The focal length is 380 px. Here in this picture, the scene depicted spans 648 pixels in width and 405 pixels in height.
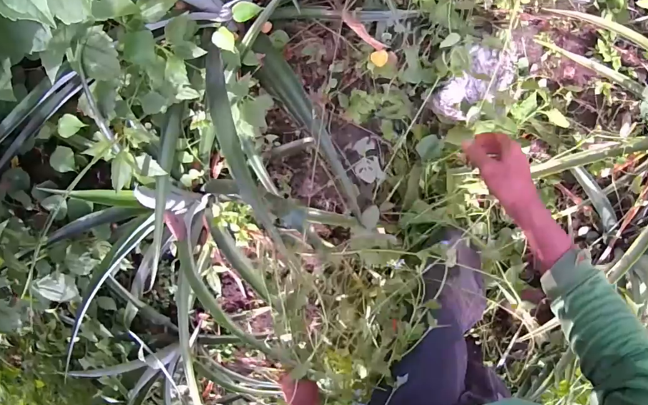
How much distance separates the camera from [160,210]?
0.679 meters

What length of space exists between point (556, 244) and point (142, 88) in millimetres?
717

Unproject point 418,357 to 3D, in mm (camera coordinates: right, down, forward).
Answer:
(135, 236, 534)

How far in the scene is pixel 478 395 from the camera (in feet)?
1.912

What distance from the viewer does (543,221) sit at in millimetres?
409

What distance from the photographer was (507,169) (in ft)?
1.477

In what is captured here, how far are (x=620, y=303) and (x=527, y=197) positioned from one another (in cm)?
17.8

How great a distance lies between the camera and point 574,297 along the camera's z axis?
1.156 feet

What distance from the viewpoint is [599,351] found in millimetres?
318

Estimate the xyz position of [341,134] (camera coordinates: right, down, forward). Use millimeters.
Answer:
(40, -163, 911)

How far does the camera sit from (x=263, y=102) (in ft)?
2.342

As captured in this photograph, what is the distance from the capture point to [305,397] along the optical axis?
0.575m

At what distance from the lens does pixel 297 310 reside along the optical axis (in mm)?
713

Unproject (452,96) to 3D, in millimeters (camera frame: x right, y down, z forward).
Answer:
(246, -212, 703)

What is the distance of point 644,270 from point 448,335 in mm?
550
